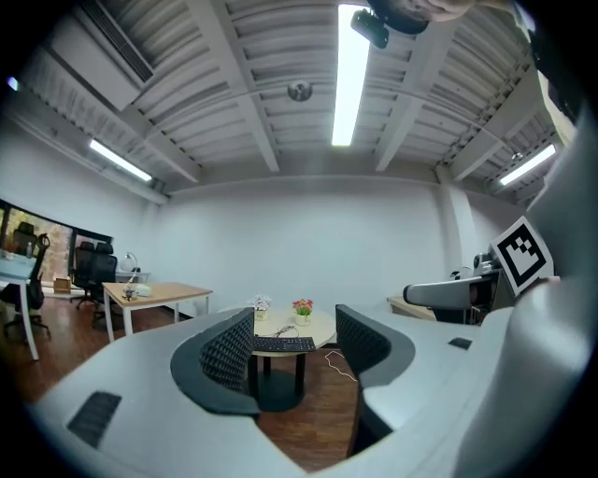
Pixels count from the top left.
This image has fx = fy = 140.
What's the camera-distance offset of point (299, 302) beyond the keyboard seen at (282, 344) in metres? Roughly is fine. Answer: 0.4 m
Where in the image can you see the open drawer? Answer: I'd need a view that shows the open drawer, and this one doesn't.
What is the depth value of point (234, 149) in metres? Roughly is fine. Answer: 2.1 m
